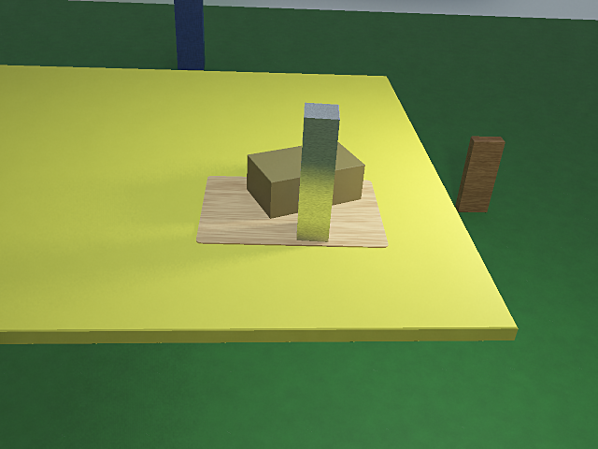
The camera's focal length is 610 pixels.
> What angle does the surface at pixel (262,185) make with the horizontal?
Roughly 90°.
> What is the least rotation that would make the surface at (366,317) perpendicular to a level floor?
Roughly 90°.
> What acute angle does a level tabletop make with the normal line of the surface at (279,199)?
Roughly 0°.
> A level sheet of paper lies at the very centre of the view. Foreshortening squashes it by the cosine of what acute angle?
Roughly 57°.
